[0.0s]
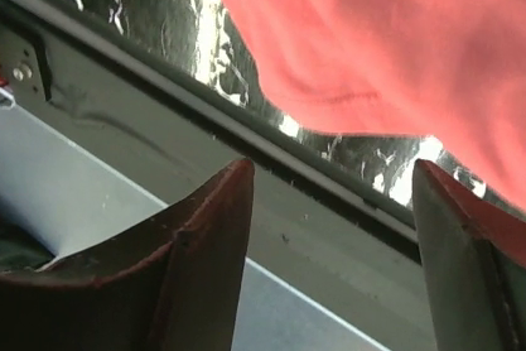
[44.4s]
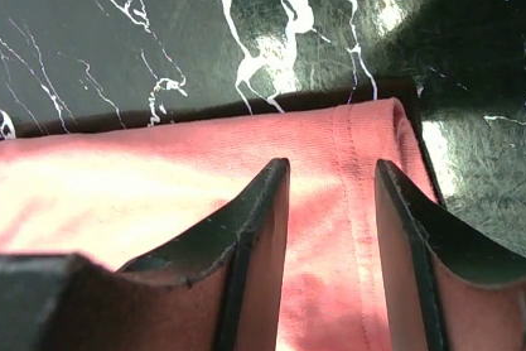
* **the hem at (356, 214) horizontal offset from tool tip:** right: 9mm
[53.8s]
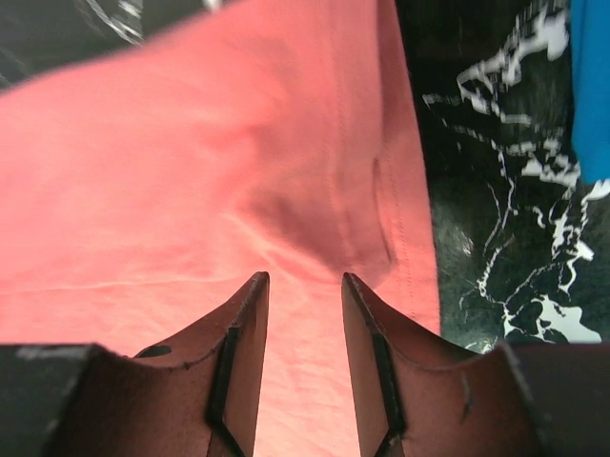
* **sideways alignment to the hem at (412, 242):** right: 50mm
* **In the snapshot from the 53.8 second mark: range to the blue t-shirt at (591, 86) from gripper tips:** 117mm
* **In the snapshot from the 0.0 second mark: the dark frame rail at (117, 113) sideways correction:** left: 165mm
